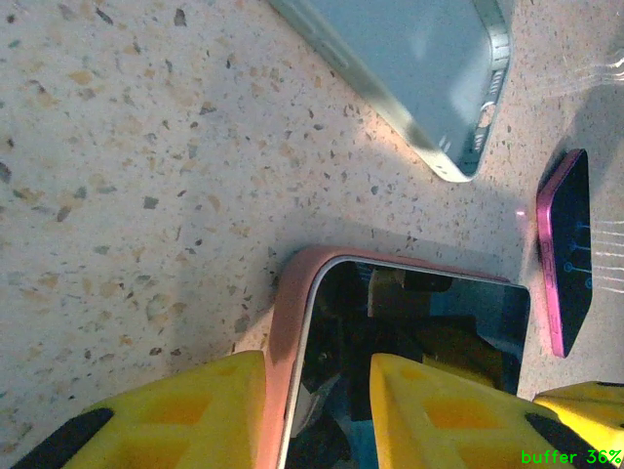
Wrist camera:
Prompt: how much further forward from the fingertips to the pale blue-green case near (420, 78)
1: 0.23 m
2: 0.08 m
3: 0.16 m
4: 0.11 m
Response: 2

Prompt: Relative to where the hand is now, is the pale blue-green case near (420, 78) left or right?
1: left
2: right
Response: 2

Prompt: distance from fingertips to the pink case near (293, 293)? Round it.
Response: 0.02 m

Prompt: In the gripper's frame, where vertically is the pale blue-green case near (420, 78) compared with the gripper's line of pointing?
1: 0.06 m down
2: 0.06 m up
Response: 2

